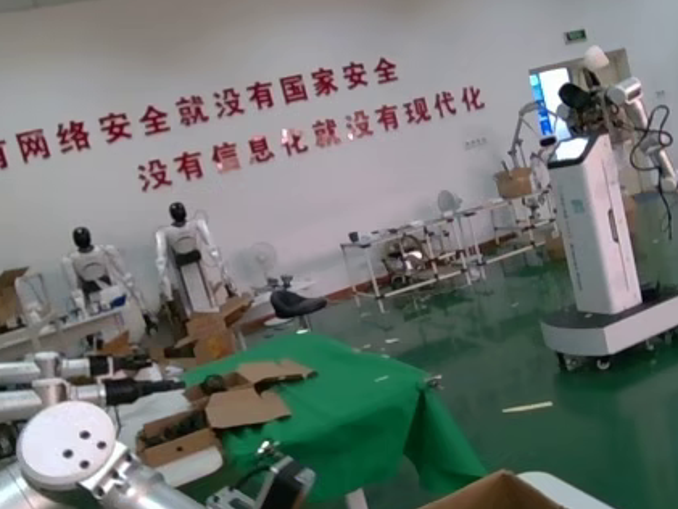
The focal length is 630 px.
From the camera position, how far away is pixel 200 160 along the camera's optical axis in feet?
20.22

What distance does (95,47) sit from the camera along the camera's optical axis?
5.89 m

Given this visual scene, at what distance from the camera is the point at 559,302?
15.478 feet

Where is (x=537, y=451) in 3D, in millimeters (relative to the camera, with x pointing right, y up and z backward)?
(836, -834, -2646)

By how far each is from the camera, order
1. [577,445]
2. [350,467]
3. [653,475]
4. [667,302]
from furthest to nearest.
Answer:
1. [667,302]
2. [577,445]
3. [653,475]
4. [350,467]

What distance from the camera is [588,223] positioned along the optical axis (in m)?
3.30

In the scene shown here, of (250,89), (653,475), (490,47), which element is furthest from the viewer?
(490,47)

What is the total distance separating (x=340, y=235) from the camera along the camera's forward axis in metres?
6.55

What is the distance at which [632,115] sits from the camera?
3.23m

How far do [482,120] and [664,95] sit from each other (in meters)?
2.46

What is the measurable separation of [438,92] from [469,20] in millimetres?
939

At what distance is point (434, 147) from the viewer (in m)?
7.00

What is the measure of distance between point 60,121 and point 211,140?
4.550 feet

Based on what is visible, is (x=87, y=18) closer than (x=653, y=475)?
No

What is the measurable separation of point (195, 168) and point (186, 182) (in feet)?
0.57

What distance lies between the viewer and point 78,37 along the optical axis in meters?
5.85

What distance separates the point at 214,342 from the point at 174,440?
2.69 metres

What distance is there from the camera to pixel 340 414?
1664 millimetres

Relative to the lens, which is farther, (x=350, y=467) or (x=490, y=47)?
(x=490, y=47)

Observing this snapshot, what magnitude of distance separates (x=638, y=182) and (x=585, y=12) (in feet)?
7.24

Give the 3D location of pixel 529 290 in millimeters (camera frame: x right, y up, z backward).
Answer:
(1582, -305, -5280)

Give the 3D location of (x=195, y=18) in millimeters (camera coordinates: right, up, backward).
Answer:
(-1405, 2309, -6215)

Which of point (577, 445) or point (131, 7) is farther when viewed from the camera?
point (131, 7)
